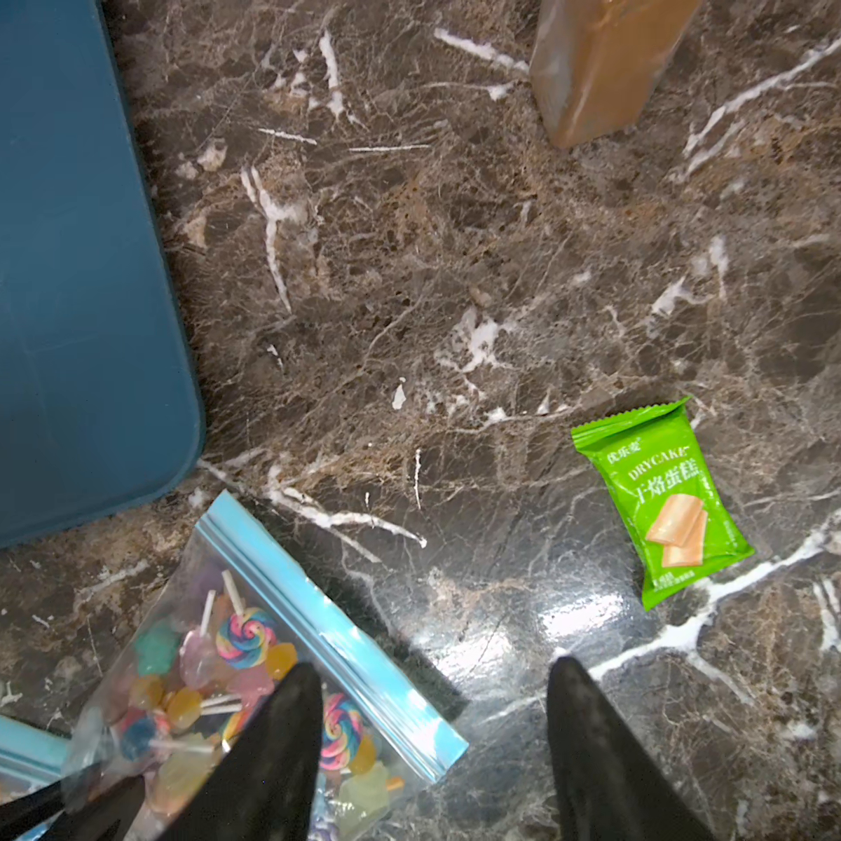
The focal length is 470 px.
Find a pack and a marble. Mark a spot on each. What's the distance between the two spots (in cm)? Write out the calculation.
Pack: at (661, 502), depth: about 20.5 cm
Marble: at (418, 291), depth: about 22.9 cm
Difference in the image plane: about 14.1 cm
Depth difference = 22.9 - 20.5 = 2.4 cm
Distance = sqrt(difference in the image plane^2 + depth difference^2) = sqrt(14.1^2 + 2.4^2) = 14.3 cm
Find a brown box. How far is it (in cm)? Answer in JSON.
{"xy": [600, 66], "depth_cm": 16.9}
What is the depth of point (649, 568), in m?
0.209
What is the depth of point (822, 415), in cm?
21.7
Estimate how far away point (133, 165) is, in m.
0.230
